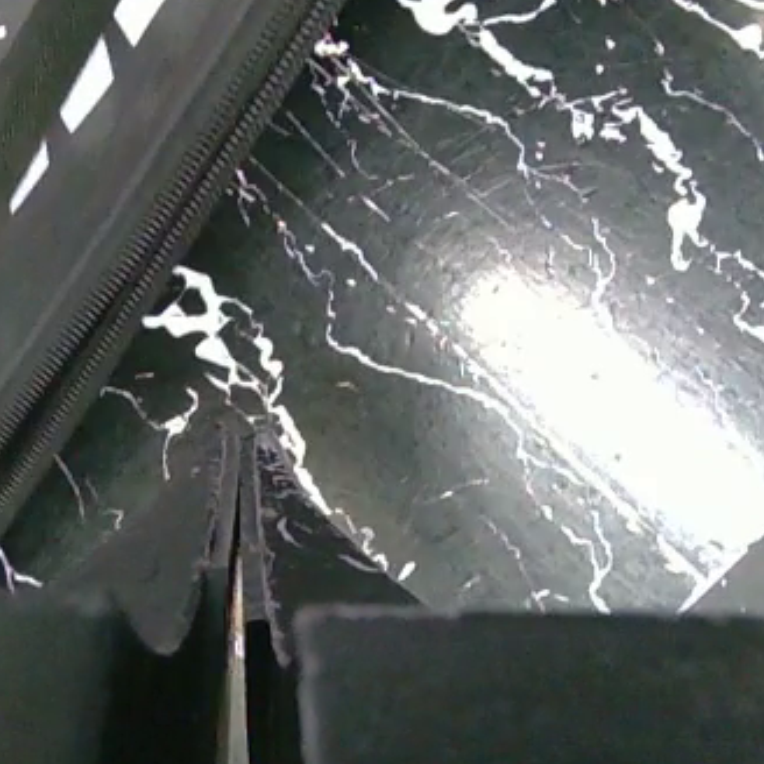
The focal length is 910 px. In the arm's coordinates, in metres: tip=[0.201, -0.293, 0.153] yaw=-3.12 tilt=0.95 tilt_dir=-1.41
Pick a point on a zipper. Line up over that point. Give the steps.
Zipper: pixel (17, 448)
Going straight down, the gripper lands at: (328, 421)
Offset right in the image ~ -0.091 m
Offset up in the image ~ -0.008 m
Image right, in the arm's axes = (cos(yaw), sin(yaw)) = (cos(-3.12), sin(-3.12)) = (-1.000, -0.022)
Image up, in the arm's axes = (-sin(yaw), cos(yaw)) = (0.022, -1.000)
Move = offset right * image right + offset up * image up = -0.091 * (-1.000, -0.022) + (-0.008) * (0.022, -1.000) = (0.091, 0.010) m
Target = tip + move = (0.201, -0.293) + (0.091, 0.010) = (0.292, -0.283) m
Distance to move = sqrt(0.091**2 + 0.010**2) = 0.092 m
Lined up before moving (within 0.02 m)? 0.092 >= 0.02, so no
